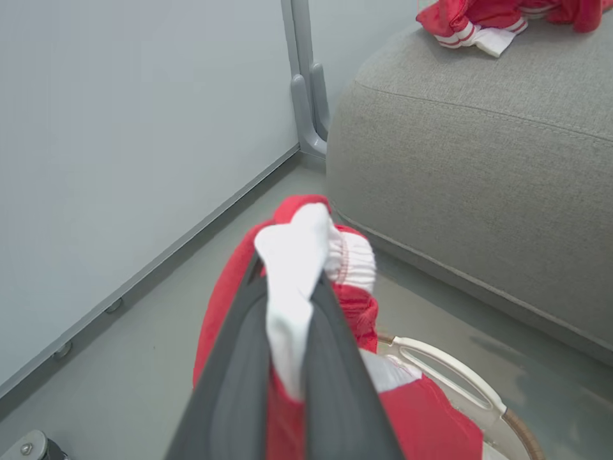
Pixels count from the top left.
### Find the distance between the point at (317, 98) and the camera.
75 centimetres

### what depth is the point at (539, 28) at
36 centimetres

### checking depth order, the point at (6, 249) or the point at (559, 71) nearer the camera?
The point at (559, 71)

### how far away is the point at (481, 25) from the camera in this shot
36 centimetres

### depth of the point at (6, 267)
37 centimetres

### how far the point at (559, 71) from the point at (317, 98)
51 centimetres

